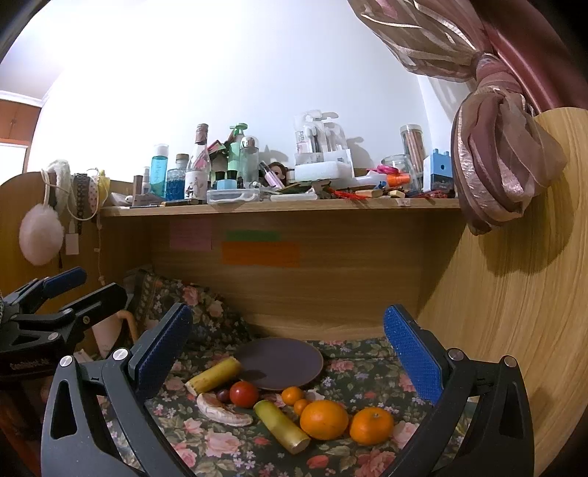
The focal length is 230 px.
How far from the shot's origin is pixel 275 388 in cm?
34.0

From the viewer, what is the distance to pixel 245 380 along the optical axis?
1.175 feet

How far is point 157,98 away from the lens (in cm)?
59.0

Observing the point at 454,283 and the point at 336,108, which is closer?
the point at 454,283

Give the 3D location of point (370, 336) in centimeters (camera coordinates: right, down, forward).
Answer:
(21.8, 24.5, 53.2)

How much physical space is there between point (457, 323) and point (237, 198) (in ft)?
1.414

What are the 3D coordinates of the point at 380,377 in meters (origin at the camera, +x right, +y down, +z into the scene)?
(0.185, 0.270, 0.369)

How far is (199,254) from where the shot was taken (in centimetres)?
59.7

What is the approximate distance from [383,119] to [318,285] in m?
0.466

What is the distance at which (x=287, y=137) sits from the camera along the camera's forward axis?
539 millimetres

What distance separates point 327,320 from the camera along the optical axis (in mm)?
551

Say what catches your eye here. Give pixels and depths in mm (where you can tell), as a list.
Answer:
- plate (279, 361): 445 mm
- worktop cloth (228, 444)

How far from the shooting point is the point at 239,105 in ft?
1.804

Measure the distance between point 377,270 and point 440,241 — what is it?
17.5cm

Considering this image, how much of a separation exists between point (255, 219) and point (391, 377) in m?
0.482

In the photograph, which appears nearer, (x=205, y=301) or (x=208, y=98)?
(x=205, y=301)

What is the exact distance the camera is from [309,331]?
560 millimetres

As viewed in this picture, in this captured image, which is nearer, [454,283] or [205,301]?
[454,283]
